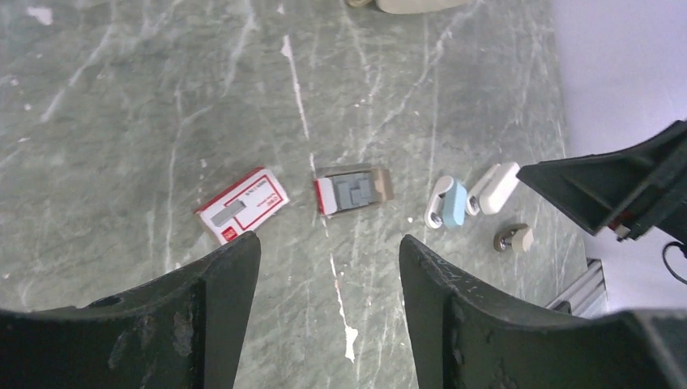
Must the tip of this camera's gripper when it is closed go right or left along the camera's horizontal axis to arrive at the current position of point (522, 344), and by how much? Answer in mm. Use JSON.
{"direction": "right", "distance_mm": 31}

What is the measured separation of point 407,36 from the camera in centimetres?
42.8

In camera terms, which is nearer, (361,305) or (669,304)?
(361,305)

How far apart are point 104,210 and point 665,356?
28.5cm

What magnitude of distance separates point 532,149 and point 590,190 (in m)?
0.351

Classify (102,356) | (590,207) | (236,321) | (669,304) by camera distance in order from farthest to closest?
(669,304), (590,207), (236,321), (102,356)

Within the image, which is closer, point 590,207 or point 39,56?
point 39,56

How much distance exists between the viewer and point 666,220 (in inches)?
10.36

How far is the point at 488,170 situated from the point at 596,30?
1.393 ft

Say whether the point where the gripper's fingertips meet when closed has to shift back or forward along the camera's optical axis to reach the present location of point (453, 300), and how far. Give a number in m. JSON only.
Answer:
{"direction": "back", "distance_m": 0.070}

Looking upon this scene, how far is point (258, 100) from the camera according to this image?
31.0cm

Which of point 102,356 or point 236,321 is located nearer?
point 102,356

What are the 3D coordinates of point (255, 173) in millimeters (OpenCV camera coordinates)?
(-72, -19, 289)

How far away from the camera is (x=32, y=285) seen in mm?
216

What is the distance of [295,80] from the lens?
333 millimetres

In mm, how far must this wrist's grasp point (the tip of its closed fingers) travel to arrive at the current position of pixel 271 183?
158

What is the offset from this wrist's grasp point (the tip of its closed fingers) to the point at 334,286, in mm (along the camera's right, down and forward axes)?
(-1, 72, 198)

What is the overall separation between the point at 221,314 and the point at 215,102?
22.9 centimetres

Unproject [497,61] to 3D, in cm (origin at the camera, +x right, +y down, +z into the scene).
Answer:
(24.3, -21.2, 54.7)

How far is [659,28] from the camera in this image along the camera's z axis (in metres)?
0.600

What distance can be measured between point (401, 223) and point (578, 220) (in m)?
0.175

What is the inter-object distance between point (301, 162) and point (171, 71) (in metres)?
0.131

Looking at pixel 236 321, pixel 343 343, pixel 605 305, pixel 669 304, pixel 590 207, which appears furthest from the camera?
pixel 605 305

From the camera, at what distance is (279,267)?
1.032 feet

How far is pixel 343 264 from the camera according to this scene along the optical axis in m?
0.356

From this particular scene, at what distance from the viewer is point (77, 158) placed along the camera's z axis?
0.233 m

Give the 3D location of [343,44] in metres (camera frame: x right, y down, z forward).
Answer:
(0.001, -0.161, 0.369)
